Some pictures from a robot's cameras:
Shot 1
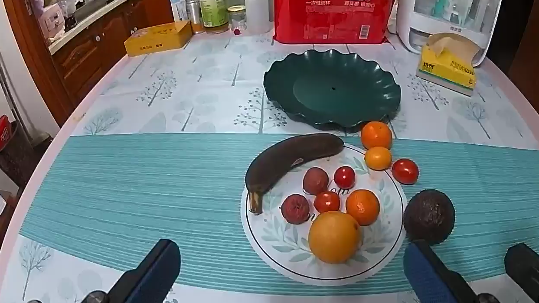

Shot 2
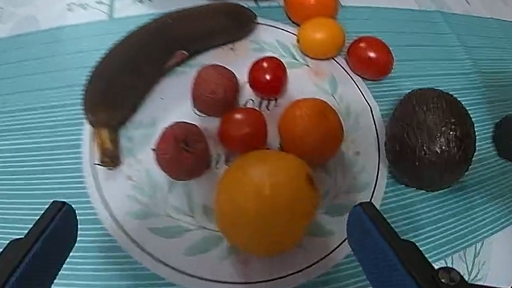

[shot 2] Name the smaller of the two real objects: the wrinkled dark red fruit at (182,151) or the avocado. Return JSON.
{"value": "wrinkled dark red fruit"}
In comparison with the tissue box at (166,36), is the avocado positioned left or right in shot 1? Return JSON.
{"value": "right"}
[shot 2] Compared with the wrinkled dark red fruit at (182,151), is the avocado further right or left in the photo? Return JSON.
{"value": "right"}
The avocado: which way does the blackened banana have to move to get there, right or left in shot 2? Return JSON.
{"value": "right"}
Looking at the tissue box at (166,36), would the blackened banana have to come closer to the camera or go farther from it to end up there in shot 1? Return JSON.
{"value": "farther"}
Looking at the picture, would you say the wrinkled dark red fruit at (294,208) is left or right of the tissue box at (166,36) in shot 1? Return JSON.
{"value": "right"}
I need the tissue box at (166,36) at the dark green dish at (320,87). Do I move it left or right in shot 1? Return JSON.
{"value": "right"}
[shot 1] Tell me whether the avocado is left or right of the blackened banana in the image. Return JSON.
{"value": "right"}
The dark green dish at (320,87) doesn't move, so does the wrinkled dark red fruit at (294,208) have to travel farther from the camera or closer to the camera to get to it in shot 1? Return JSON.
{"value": "farther"}
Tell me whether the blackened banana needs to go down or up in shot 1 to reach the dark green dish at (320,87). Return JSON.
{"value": "up"}
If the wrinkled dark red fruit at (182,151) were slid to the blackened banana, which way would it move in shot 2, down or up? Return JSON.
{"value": "up"}
